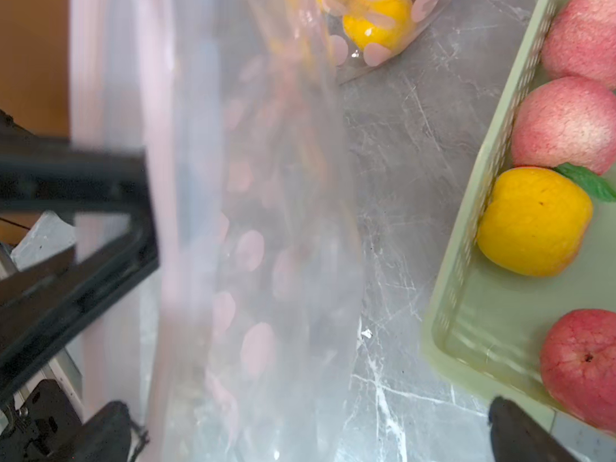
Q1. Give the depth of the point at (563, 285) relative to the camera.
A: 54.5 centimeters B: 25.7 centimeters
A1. B

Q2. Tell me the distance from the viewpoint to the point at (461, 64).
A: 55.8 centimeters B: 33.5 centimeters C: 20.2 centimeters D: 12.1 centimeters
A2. B

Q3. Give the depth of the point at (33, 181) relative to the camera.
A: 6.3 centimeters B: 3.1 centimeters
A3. A

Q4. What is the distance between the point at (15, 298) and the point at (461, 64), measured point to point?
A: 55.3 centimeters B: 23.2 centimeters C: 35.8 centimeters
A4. C

